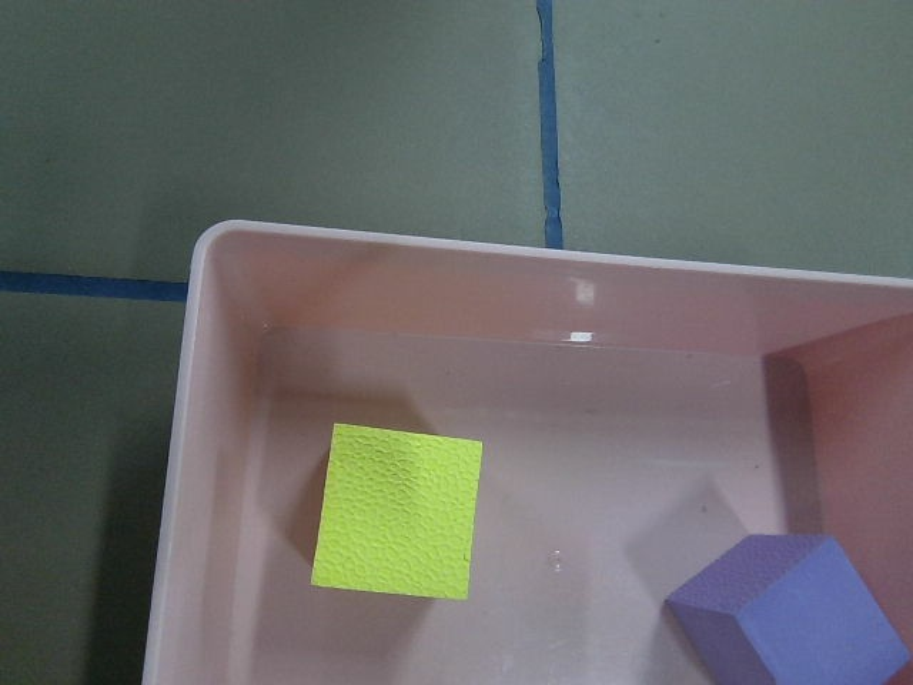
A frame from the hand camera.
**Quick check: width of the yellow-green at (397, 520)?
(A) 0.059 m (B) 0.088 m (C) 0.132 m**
A

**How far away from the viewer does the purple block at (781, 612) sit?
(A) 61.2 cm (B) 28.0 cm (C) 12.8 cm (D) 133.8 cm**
B

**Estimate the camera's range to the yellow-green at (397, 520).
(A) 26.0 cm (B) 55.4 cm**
A

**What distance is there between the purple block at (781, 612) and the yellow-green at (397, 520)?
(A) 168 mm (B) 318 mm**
A

